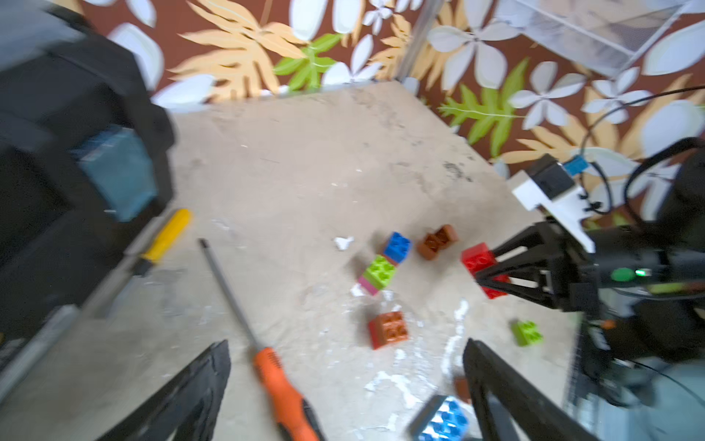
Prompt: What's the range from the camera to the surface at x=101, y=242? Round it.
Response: Roughly 0.22 m.

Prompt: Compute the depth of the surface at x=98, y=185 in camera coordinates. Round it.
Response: Roughly 0.19 m.

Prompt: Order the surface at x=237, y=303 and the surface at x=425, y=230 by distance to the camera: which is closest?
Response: The surface at x=237, y=303.

